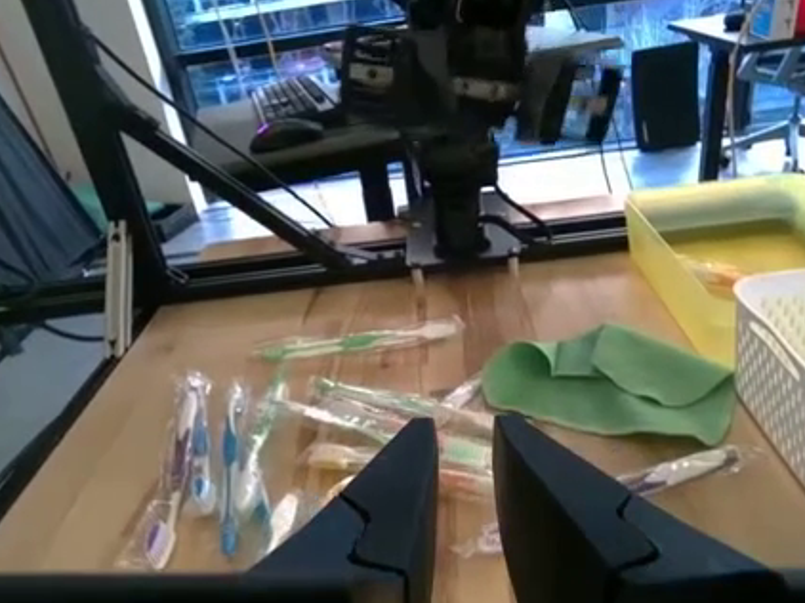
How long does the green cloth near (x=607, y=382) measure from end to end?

18.4 cm

